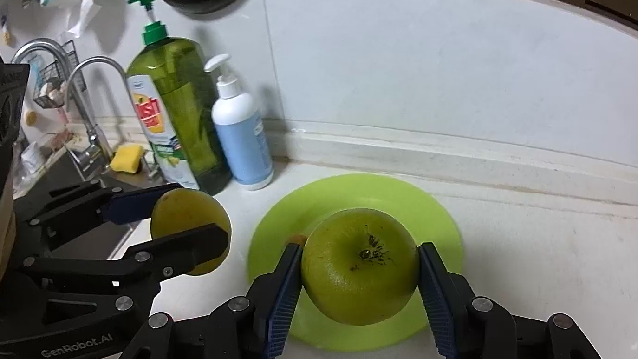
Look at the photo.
If this photo were rotated 180 degrees, which would then sit nearer the bottom edge, the tall green bottle near (173, 94) or the green apple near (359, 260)?
the tall green bottle

Which way should I slide the picture under the crop box to centre the tall green bottle near (173, 94), right or left?
right

Suppose each object is pasted where the other one was. Is the tall green bottle near (173, 94) now to the right or left of the green apple?
right

If the picture were mirrored top-to-bottom, would the green apple then sit nearer the bottom edge than the tall green bottle near (173, 94)?
no

